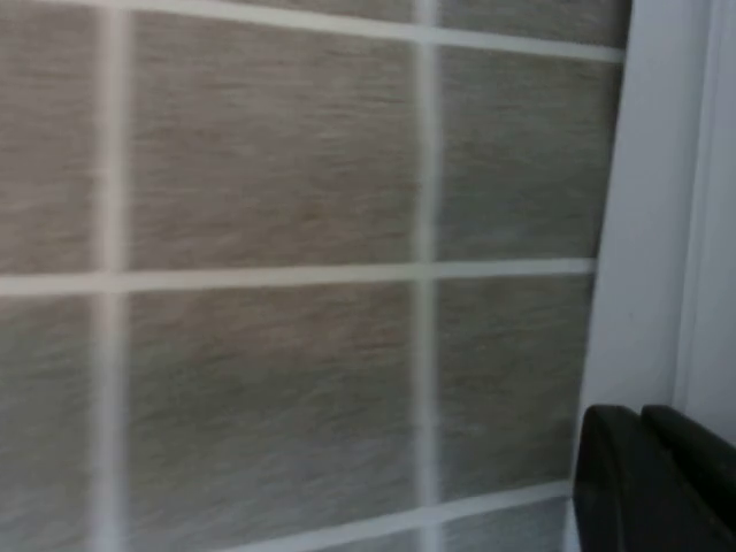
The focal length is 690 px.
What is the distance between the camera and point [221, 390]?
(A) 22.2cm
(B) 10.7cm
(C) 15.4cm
(B) 10.7cm
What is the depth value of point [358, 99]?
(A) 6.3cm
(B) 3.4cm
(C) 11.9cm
(C) 11.9cm
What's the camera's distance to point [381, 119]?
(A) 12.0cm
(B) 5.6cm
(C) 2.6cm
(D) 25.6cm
(A) 12.0cm
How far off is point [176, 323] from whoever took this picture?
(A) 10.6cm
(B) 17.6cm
(A) 10.6cm
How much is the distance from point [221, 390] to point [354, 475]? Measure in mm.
26mm
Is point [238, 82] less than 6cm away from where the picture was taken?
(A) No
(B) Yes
(A) No
